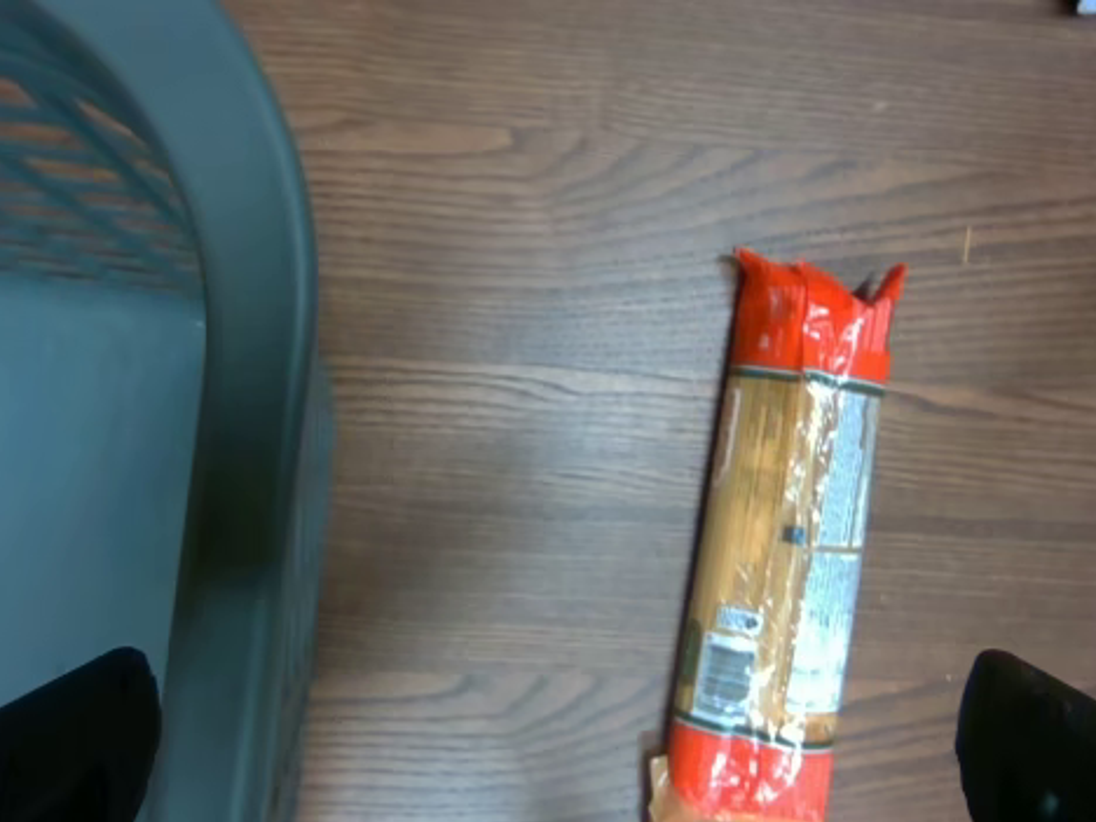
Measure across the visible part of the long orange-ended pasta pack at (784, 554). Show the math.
Actual size ≈ 7.8 cm
Opposite edges: (700, 542), (860, 566)
Apparent size = sqrt((860 - 700)^2 + (566 - 542)^2) = 162 px
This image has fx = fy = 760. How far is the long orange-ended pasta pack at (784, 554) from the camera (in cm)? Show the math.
Depth = focal length * actual size / apparent size = 760 * 7.8 / 162 = 36.6 cm
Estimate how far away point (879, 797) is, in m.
0.42
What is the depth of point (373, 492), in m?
0.39
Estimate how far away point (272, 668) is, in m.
0.14
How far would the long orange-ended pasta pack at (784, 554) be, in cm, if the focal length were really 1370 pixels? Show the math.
Depth = focal length * actual size / apparent size = 1370 * 7.8 / 162 = 66.0 cm
